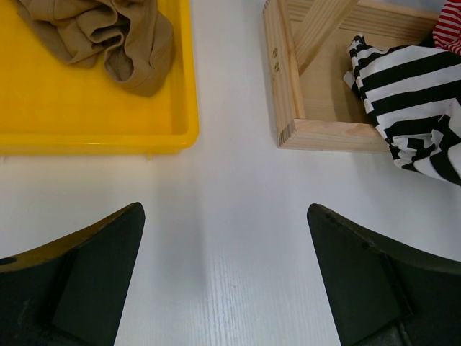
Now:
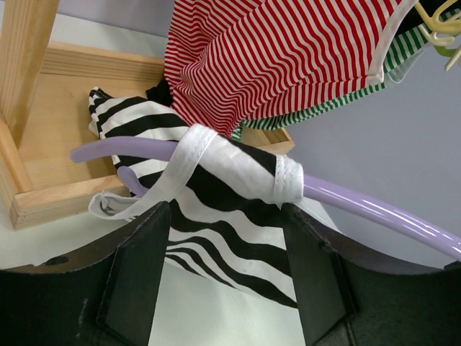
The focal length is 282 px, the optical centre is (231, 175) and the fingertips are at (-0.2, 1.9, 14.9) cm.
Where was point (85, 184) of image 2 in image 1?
[340, 125]
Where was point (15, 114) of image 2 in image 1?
[307, 55]
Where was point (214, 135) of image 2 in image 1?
out of view
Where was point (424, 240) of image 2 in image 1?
out of view
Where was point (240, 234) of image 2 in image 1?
out of view
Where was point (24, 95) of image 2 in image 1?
[323, 38]
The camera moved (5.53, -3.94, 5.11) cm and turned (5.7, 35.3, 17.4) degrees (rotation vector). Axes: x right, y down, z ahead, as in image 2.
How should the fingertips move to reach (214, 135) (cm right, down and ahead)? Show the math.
Same point in image 1: out of view, so can't triangulate
Depth: about 13.3 cm
Right of the camera = (x - centre x) * depth / focal length = (214 - 231) * 13.3 / 282 = -0.8 cm
Down from the camera = (y - centre y) * depth / focal length = (135 - 175) * 13.3 / 282 = -1.9 cm
From the fingertips = (right, down, depth) - fingertips = (-0.8, -1.9, 13.3) - (-0.2, 1.9, 14.9) = (-0.6, -3.8, -1.6) cm
Would the fingertips close on that exact spot? no
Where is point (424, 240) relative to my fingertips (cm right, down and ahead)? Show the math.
Same point in image 1: out of view, so can't triangulate
Depth: about 13.0 cm
Right of the camera = (x - centre x) * depth / focal length = (424 - 231) * 13.0 / 282 = 8.9 cm
Down from the camera = (y - centre y) * depth / focal length = (240 - 175) * 13.0 / 282 = 3.0 cm
From the fingertips = (right, down, depth) - fingertips = (8.9, 3.0, 13.0) - (-0.2, 1.9, 14.9) = (9.1, 1.1, -1.9) cm
Would the fingertips close on that exact spot? no
